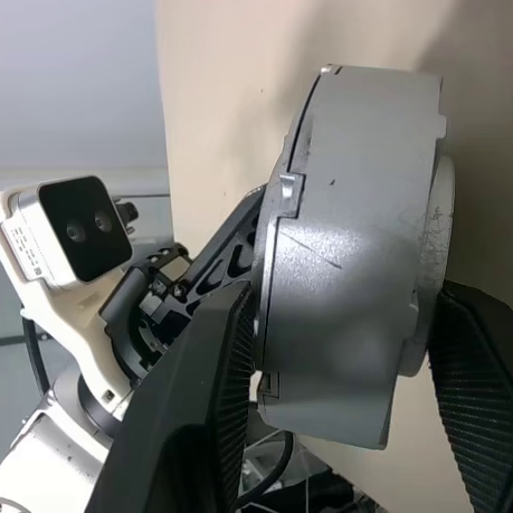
The actual length of the housing seen at (352, 255) is close to 8.1 centimeters.
Width-wise, the housing seen at (352, 255) comes in at 3.7 centimeters.
Judging by eye, the housing seen at (352, 255) is 8.1 centimeters from the camera.
